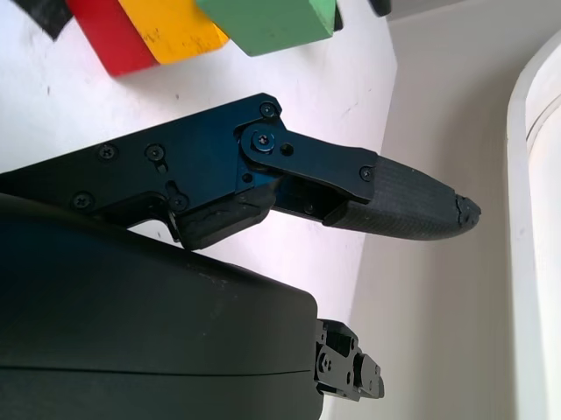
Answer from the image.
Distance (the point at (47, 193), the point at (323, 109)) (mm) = 492
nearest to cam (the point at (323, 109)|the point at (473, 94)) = point at (323, 109)
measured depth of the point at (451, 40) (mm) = 1018
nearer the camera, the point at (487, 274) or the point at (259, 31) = point at (259, 31)
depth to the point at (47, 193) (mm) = 67
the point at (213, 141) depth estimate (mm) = 82
